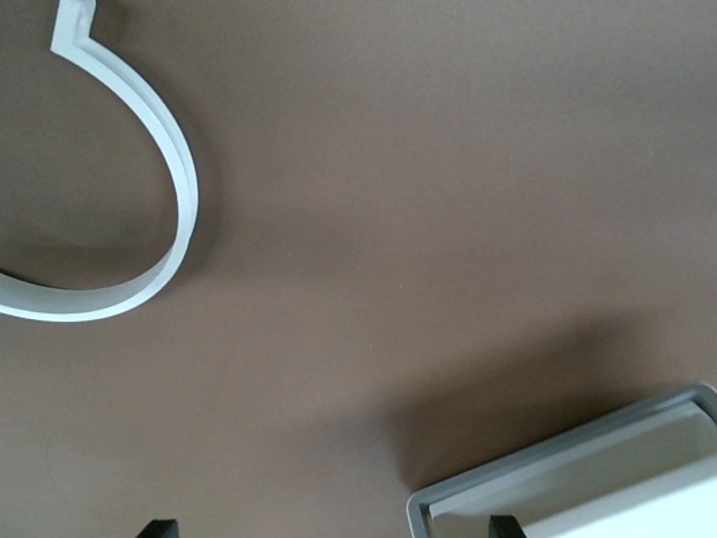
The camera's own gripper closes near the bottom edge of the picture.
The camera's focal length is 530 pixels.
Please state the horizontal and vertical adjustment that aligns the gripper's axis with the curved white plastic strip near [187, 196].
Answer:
left 89 millimeters; up 124 millimeters
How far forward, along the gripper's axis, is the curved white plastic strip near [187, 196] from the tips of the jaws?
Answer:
roughly 128 millimeters
